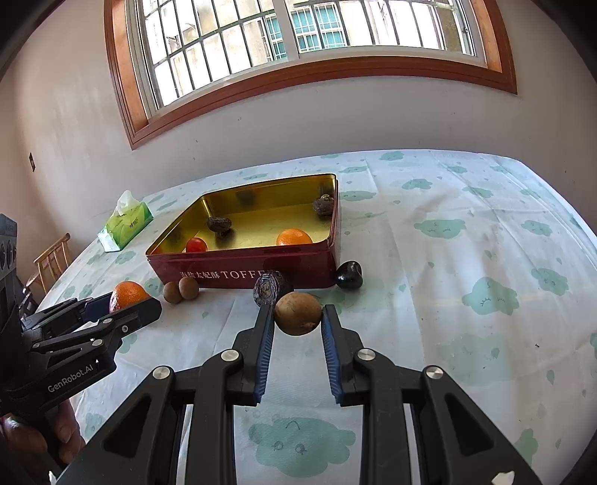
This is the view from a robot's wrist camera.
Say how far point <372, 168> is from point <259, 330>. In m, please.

Somewhere around 0.453 m.

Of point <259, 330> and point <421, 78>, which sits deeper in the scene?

That's point <421, 78>.

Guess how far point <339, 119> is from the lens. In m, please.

Close to 0.607 m.

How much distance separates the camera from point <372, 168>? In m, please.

I'd say 0.451 m.

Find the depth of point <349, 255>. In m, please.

I'd estimate 0.246 m.

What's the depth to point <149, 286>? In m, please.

Roughly 0.280 m from the viewpoint.

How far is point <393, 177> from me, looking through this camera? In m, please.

I'd estimate 0.396 m.

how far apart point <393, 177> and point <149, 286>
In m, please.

I get 0.457 m.

